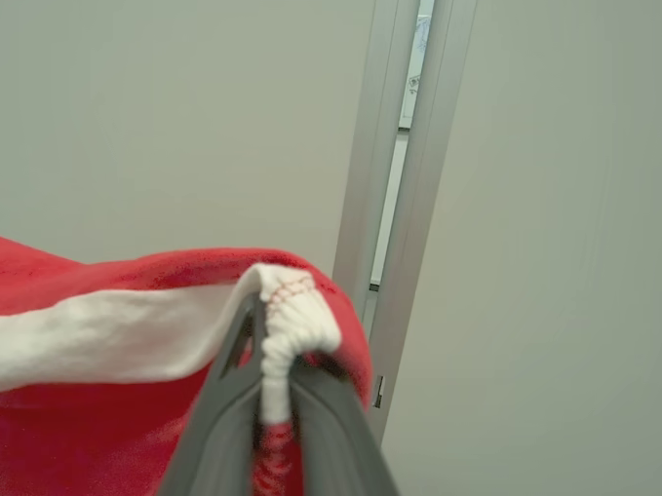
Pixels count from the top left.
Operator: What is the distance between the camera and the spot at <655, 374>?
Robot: 433 millimeters
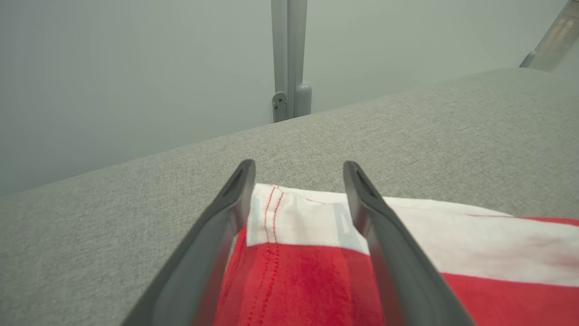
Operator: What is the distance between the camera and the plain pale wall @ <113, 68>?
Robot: 347 millimeters
